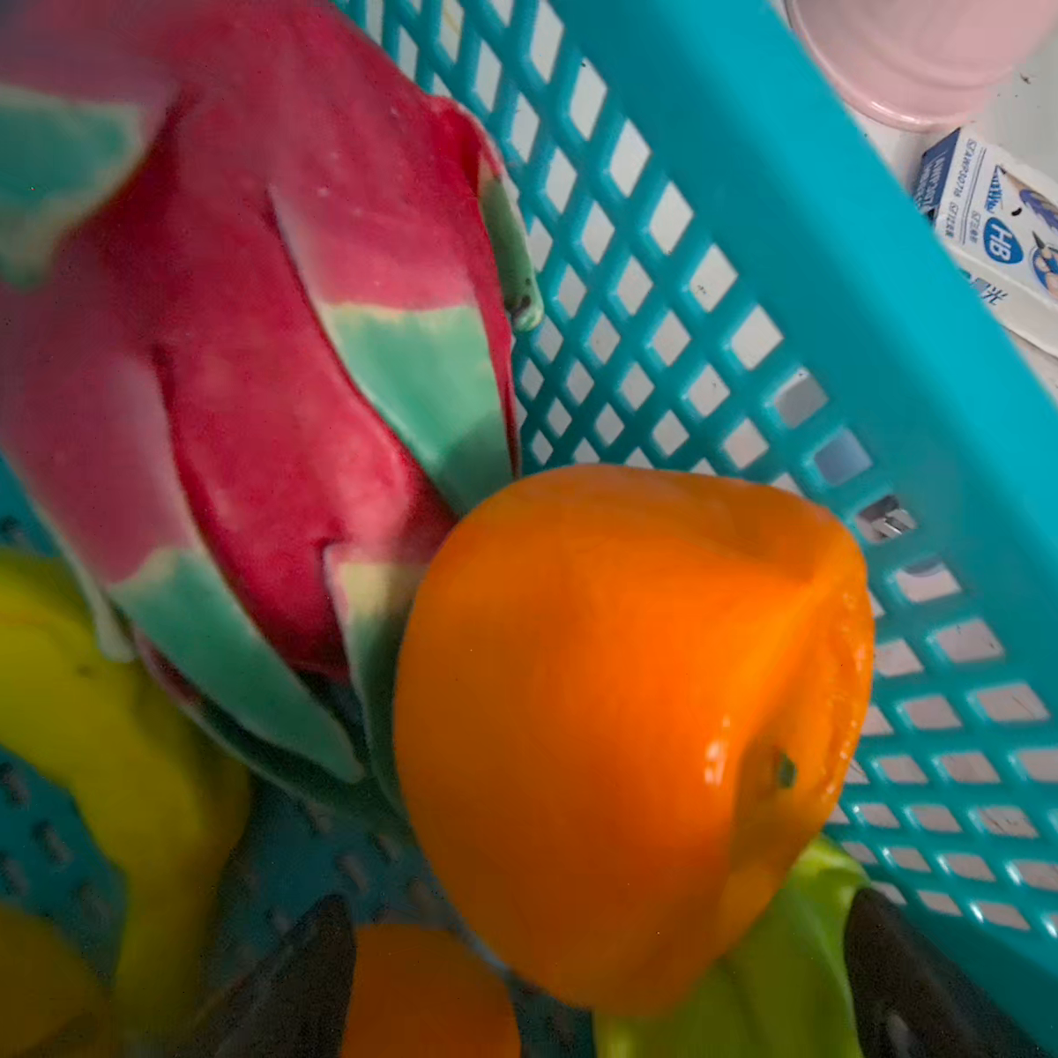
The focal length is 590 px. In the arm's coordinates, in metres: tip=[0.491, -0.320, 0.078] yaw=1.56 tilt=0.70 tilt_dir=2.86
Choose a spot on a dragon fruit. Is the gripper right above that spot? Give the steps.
Dragon fruit: at (209, 368)
Where the gripper would land: (537, 840)
Error right in the image ≈ -0.054 m
Error up in the image ≈ 0.068 m
Image right, in the arm's axes = (cos(yaw), sin(yaw)) = (cos(1.56), sin(1.56)) = (0.011, 1.000)
Image up, in the arm's axes = (-sin(yaw), cos(yaw)) = (-1.000, 0.011)
Move = error right × image right + error up × image up = -0.054 × (0.011, 1.000) + 0.068 × (-1.000, 0.011) = (-0.069, -0.053) m
New position = tip + move = (0.491, -0.320) + (-0.069, -0.053) = (0.422, -0.373) m
Length of the move = √((-0.069)² + (-0.053)²) = 0.087 m
Lined up (within 0.02 m)? 0.087 ≥ 0.02, so no
